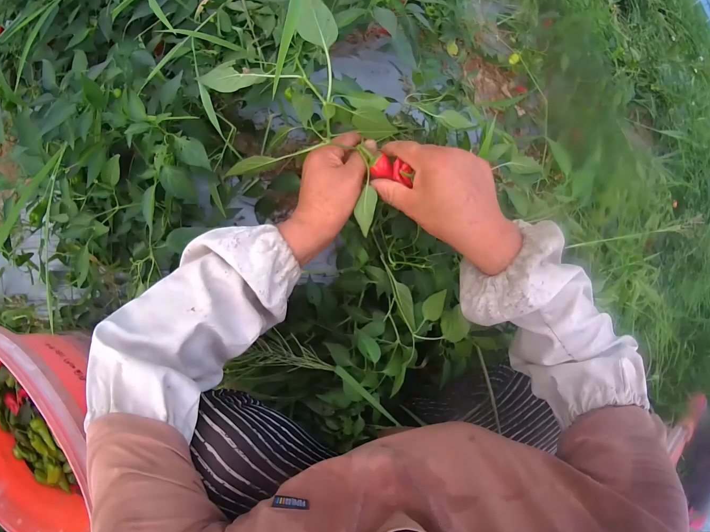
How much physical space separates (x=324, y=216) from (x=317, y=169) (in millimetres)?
49

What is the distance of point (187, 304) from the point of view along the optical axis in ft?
0.793

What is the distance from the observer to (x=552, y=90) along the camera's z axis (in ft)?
2.016

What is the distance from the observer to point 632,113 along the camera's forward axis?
2.693 ft

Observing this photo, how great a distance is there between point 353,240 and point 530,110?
0.683m

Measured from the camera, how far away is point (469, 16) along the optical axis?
24.59 inches

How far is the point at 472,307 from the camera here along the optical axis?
0.282 meters

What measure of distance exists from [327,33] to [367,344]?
0.325m

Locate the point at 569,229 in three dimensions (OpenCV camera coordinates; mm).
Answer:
(418, -70, 538)

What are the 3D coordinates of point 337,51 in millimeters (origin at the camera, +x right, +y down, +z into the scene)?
(-39, -434, 558)

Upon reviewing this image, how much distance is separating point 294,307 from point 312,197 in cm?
24.8

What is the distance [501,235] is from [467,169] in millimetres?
64

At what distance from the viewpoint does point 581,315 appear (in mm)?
249

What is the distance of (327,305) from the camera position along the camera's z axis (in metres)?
0.489

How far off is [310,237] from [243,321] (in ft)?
0.326

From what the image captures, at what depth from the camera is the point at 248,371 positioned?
508mm

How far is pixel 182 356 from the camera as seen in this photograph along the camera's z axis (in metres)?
0.228

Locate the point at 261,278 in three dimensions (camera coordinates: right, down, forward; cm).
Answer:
(-8.0, 1.0, 27.3)
